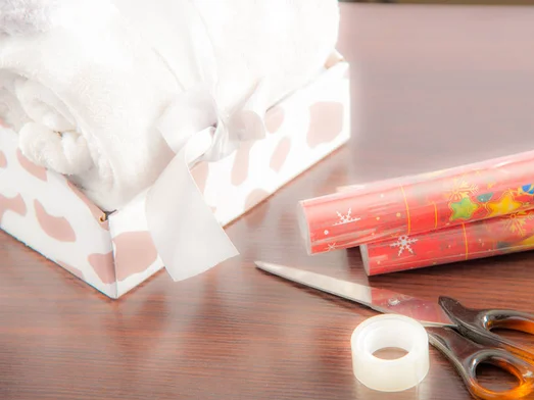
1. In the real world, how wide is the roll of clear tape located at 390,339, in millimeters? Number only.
46
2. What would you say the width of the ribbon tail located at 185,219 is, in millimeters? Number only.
40
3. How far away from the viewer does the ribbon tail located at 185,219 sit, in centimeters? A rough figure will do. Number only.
80
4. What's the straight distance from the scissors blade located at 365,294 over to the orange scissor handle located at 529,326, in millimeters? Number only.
100
